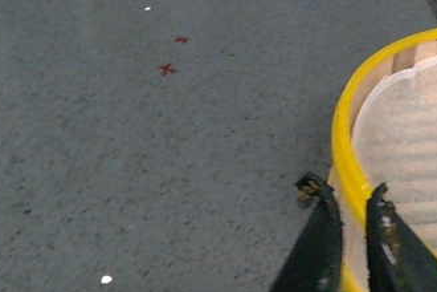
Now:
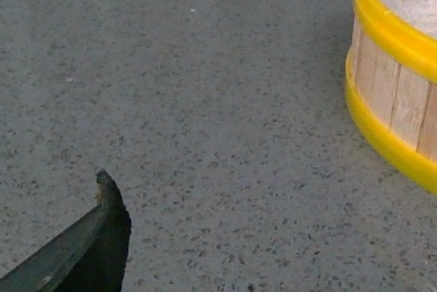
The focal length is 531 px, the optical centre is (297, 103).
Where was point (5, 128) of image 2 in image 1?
out of view
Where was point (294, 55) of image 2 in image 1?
[273, 164]
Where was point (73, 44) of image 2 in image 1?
[34, 156]
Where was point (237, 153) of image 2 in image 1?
out of view
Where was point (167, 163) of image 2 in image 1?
out of view
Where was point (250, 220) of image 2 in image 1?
out of view
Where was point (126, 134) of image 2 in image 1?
out of view
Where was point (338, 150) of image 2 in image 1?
out of view
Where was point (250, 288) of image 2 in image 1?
out of view
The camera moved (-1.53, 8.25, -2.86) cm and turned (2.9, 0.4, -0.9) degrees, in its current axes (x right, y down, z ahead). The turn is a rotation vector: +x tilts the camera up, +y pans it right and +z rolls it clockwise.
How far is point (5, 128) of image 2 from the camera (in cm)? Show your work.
Same point in image 1: out of view, so can't triangulate
Depth ≈ 25.8 cm
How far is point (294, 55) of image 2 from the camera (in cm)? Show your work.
Same point in image 1: (273, 164)
Lens distortion: small
Corrected for the turn = (273, 164) rotated by (-2.9, -0.4, 0.9) degrees = (268, 191)
Shift in y = 191 - 55 = 136 px
Pixels from centre = 191 - 103 = 88 px
Depth = (focal length · move down - pixels from centre · move ahead) / shift = (531 · 8.25 - 88 · (-2.86)) / 136 = (4380.75 - (-251.68)) / 136 = 4632.43 / 136 = 34.1 cm
